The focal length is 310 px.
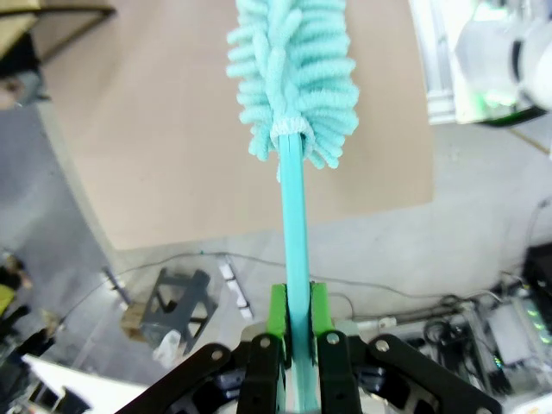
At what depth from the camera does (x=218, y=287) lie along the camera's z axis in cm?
183.0

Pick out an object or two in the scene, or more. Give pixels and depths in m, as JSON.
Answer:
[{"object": "teal duster", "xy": [293, 78], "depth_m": 0.119}]

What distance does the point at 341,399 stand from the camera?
0.07m

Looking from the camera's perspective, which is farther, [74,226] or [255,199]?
[74,226]

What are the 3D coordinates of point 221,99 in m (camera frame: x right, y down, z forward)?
(-0.082, -0.157, 0.410)

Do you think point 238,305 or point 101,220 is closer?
point 101,220

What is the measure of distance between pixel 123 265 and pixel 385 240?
1.61 meters

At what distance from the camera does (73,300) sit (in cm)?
221.2

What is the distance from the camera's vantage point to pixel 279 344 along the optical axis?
0.11m

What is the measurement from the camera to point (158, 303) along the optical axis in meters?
1.70

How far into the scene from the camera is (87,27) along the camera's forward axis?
36.3 centimetres

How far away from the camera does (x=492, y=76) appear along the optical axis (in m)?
0.36

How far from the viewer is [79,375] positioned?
1.04 m

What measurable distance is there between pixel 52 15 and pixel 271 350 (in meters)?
0.60

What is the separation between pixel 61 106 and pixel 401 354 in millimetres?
598

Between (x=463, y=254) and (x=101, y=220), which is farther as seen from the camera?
(x=463, y=254)

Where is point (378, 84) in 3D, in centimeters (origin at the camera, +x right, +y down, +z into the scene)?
(12.7, -16.7, 37.2)

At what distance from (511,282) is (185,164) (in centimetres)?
196.0
